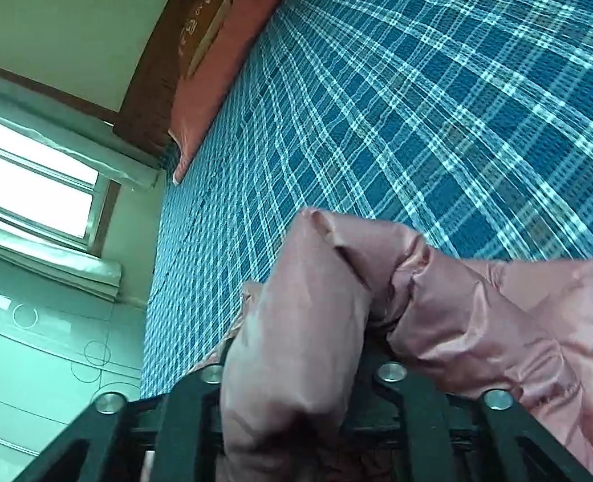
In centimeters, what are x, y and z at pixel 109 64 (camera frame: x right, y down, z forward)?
(-92.7, -84.5, 138.7)

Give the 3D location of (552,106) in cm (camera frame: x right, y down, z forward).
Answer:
(12.7, -6.4, 13.0)

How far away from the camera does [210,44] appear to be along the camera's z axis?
41.29 inches

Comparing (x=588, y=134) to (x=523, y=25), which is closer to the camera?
(x=588, y=134)

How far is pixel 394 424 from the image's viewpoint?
65 mm

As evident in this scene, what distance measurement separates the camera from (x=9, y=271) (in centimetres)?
196.8

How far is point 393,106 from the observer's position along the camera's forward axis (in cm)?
25.2

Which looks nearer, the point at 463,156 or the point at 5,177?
the point at 463,156

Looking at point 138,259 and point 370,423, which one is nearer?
point 370,423

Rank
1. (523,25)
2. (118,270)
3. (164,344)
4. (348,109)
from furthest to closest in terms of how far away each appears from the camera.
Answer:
(118,270)
(164,344)
(348,109)
(523,25)

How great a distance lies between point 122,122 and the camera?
5.055 feet

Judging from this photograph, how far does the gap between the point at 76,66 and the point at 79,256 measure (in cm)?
128.5

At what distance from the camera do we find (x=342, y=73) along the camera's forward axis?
1.132ft

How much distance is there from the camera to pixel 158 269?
3.617ft

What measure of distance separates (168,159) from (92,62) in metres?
0.664

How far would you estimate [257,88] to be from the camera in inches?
25.88

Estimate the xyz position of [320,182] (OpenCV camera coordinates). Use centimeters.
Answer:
(2.2, -5.3, 31.8)

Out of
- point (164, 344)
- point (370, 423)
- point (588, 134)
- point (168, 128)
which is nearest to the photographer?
point (370, 423)

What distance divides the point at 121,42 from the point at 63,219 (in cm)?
135.9

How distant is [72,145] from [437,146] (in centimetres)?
172.9

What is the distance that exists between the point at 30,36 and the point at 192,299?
171.7 cm

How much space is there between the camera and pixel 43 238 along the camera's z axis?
2036 millimetres

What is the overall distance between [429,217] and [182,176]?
120.7cm
